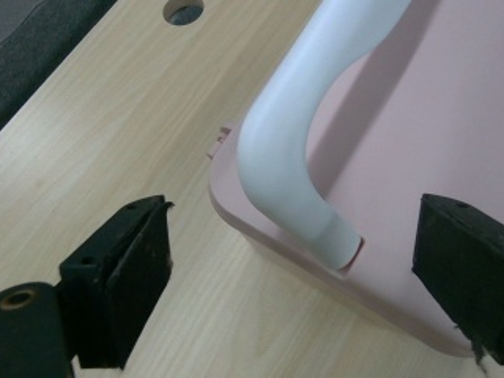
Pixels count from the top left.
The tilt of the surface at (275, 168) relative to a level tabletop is 45 deg.
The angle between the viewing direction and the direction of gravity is 21 deg.
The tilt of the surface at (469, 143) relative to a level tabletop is 5 deg.
